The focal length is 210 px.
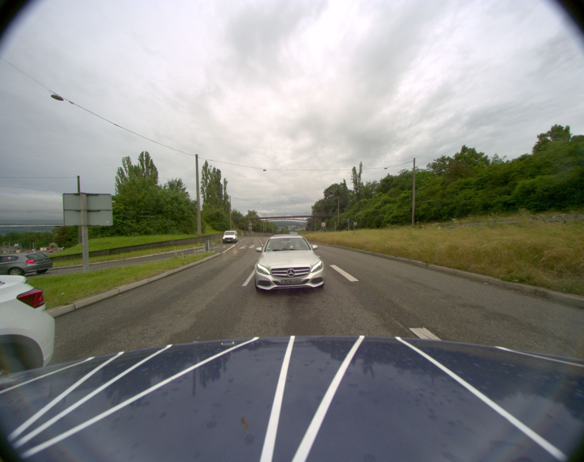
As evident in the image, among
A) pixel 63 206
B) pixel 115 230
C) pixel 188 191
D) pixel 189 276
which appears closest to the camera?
pixel 189 276

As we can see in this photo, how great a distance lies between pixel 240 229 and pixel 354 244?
68.3 metres

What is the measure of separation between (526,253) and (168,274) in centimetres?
1160

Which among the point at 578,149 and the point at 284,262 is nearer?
the point at 284,262

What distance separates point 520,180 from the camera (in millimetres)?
21287

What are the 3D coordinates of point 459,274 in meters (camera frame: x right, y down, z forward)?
(5.31, 1.32, 6.54)

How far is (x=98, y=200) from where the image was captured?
955 centimetres

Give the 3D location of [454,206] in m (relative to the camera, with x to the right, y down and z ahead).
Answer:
(21.11, -3.57, 26.89)

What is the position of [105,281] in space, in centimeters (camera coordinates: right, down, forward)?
(-633, 163, 691)

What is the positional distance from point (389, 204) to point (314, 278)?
45254mm

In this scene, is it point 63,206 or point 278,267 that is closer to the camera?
point 278,267

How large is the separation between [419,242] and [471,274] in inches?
154

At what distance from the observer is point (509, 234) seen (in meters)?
6.51

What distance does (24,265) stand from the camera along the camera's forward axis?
39.2 ft

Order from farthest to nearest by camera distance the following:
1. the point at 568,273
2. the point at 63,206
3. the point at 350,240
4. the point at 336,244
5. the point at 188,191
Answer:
the point at 188,191
the point at 336,244
the point at 350,240
the point at 63,206
the point at 568,273

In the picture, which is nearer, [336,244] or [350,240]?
[350,240]

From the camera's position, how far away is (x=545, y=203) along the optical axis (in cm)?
1851

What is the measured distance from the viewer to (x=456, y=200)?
27616mm

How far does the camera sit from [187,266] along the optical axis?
32.6 ft

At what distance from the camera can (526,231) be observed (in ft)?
21.7

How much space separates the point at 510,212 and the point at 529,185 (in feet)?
9.22

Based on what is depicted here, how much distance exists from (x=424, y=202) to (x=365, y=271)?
29449mm

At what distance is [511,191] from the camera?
2178 cm
